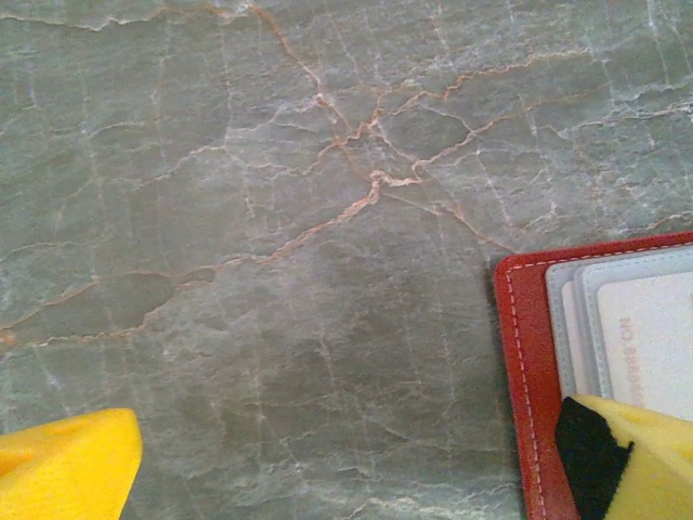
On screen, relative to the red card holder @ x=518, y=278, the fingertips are lower.
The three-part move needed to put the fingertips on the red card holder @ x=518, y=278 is 4.7 centimeters to the right, 1.7 centimeters up and 3.4 centimeters forward.
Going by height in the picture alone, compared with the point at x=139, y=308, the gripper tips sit lower.
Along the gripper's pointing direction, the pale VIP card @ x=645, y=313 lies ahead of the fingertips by 2.5 centimeters.
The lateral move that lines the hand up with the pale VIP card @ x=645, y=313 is 7.7 centimeters to the right.
